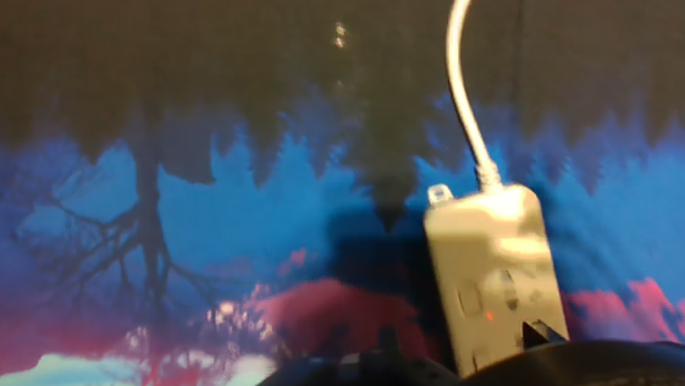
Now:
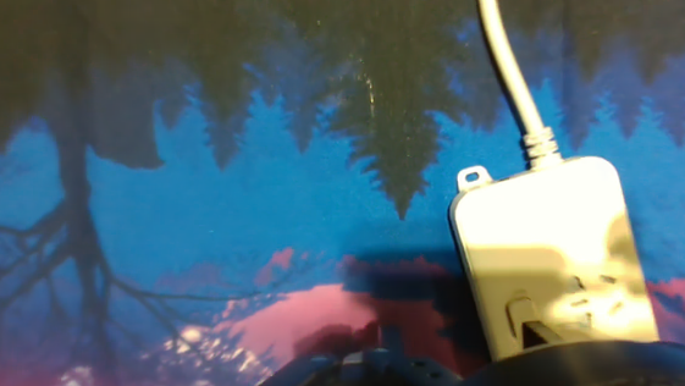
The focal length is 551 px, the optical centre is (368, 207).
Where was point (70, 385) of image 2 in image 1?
[131, 341]
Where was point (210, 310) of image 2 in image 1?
[242, 291]
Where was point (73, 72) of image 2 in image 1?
[152, 110]
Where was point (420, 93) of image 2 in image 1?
[407, 143]
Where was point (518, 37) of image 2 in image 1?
[480, 108]
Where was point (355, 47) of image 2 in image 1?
[362, 106]
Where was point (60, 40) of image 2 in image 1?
[143, 85]
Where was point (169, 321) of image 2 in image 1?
[210, 297]
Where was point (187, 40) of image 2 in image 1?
[238, 93]
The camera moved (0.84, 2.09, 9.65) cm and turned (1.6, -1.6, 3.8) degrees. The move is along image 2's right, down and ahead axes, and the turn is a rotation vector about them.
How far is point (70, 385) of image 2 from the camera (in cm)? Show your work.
Match in image 1: (131, 341)
Lens distortion: small
Corrected for the turn = (131, 341) rotated by (-1.6, 1.6, -3.8) degrees = (157, 371)
Shift in x = 157 - 70 = 87 px
Pixels from centre = 157 - 368 = -211 px
Depth = (focal length * move right - pixels from centre * move ahead) / shift = (551 * 0.84 - (-211) * 9.65) / 87 = (462.84 - (-2036.15)) / 87 = 2498.99 / 87 = 28.7 cm
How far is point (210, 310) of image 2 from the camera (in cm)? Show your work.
Match in image 1: (242, 291)
Lens distortion: small
Corrected for the turn = (242, 291) rotated by (-1.6, 1.6, -3.8) degrees = (264, 314)
Shift in x = 264 - 210 = 54 px
Pixels from centre = 264 - 368 = -104 px
Depth = (focal length * move right - pixels from centre * move ahead) / shift = (551 * 0.84 - (-104) * 9.65) / 54 = (462.84 - (-1003.6)) / 54 = 1466.44 / 54 = 27.2 cm
